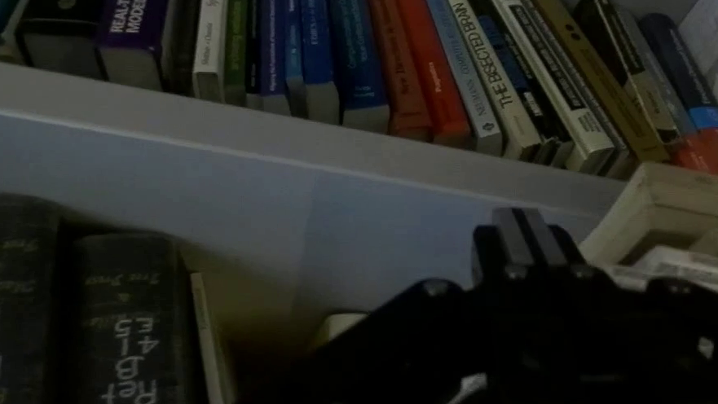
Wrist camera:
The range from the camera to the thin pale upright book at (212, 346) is 289 millimetres.
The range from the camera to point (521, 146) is 434 millimetres.
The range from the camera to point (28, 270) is 241 millimetres.
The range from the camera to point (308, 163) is 223 millimetres.
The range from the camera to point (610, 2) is 553 millimetres.
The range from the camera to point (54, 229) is 256 millimetres.
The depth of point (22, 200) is 255 millimetres.
